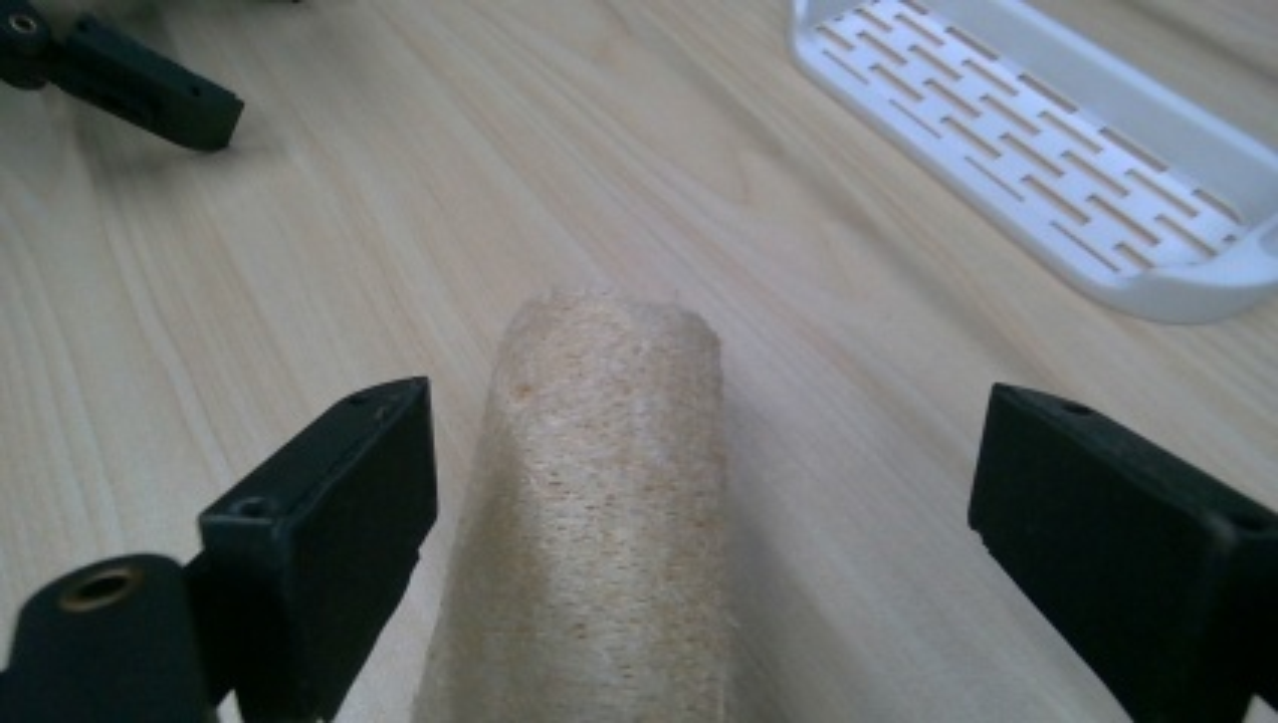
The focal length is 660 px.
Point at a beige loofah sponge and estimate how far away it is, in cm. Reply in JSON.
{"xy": [583, 616], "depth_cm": 9.2}
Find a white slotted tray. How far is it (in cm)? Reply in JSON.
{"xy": [1125, 185], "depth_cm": 19.1}
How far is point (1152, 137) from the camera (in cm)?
19.5
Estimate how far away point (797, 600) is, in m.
0.138
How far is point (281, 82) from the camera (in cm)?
22.7
